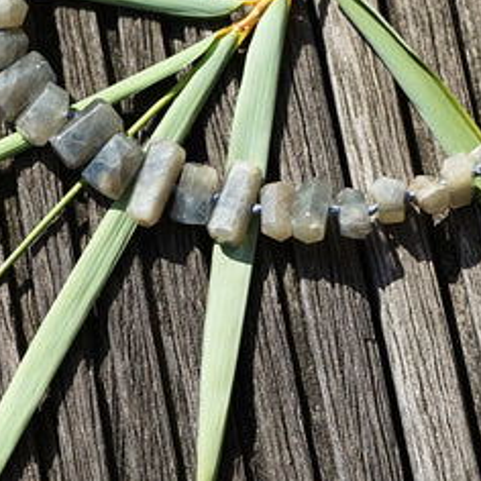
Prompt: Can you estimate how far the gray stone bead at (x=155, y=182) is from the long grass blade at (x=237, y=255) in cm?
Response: 2.5

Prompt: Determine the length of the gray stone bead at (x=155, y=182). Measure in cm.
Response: 2.0

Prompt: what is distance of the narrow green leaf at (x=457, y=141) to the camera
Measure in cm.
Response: 35.4

